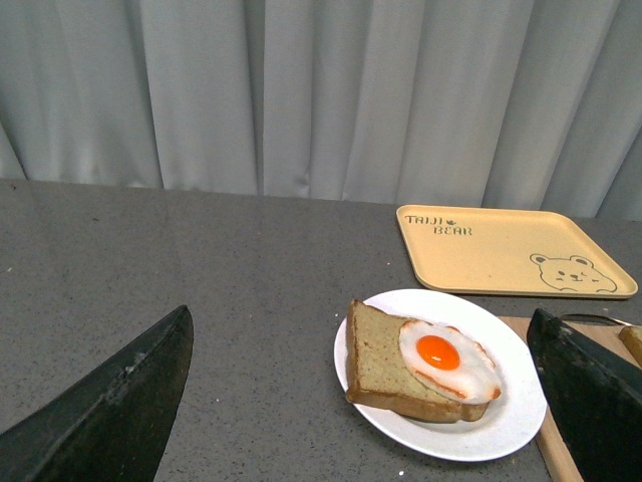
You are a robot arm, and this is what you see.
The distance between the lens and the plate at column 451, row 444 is 33cm.
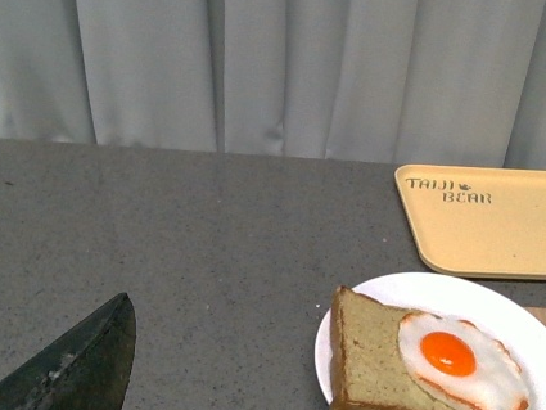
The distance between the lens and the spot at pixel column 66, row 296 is 48cm.
